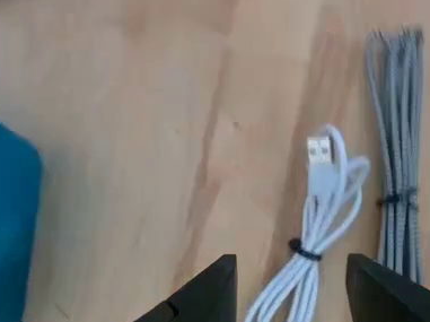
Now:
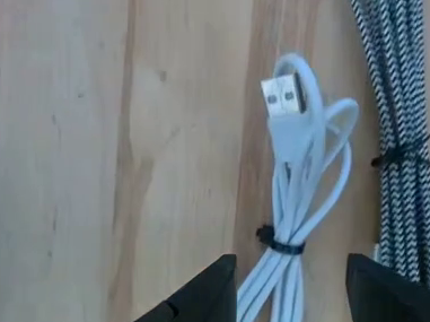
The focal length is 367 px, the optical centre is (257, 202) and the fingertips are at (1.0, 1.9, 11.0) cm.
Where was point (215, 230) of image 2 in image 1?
[258, 238]
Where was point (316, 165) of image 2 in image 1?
[337, 200]
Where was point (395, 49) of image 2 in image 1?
[399, 130]
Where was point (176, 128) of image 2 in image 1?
[240, 162]
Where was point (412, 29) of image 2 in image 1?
[412, 118]
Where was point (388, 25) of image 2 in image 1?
[396, 114]
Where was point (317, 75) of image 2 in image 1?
[345, 139]
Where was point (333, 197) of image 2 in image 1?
[347, 223]
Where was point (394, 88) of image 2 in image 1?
[397, 156]
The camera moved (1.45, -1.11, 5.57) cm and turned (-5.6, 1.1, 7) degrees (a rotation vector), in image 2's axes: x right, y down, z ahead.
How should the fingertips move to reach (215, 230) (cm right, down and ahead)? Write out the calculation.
In image 1: (258, 238)
Lens distortion: small
With the camera's turn undone = (258, 238) rotated by (5.6, -1.1, -7) degrees = (253, 202)
Disparity in x = 253 - 215 = 38 px
Pixels from centre = 253 - 257 = -4 px
Depth = (focal length * move right - pixels from centre * move ahead) / disparity = (367 * 1.45 - (-4) * 5.57) / 38 = (532.15 - (-22.28)) / 38 = 554.43 / 38 = 14.6 cm
Right of the camera = (x - centre x) * depth / focal length = (215 - 257) * 14.6 / 367 = -1.7 cm
Down from the camera = (y - centre y) * depth / focal length = (230 - 202) * 14.6 / 367 = 1.1 cm
Offset = (right, down, depth) - fingertips = (-1.7, 1.1, 14.6) - (1.0, 1.9, 11.0) = (-2.7, -0.8, 3.6) cm
If I closed now, would that point be between the fingertips? no
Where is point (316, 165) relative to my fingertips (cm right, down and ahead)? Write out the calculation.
In image 1: (337, 200)
Lens distortion: small
With the camera's turn undone = (337, 200) rotated by (5.6, -1.1, -7) degrees = (327, 155)
Disparity in x = 327 - 316 = 11 px
Pixels from centre = 327 - 257 = 70 px
Depth = (focal length * move right - pixels from centre * move ahead) / disparity = (367 * 1.45 - 70 * 5.57) / 11 = (532.15 - 389.9) / 11 = 142.25 / 11 = 12.9 cm
Right of the camera = (x - centre x) * depth / focal length = (316 - 257) * 12.9 / 367 = 2.1 cm
Down from the camera = (y - centre y) * depth / focal length = (165 - 202) * 12.9 / 367 = -1.3 cm
Offset = (right, down, depth) - fingertips = (2.1, -1.3, 12.9) - (1.0, 1.9, 11.0) = (1.1, -3.2, 1.9) cm
If I closed now, would that point be between the fingertips? no
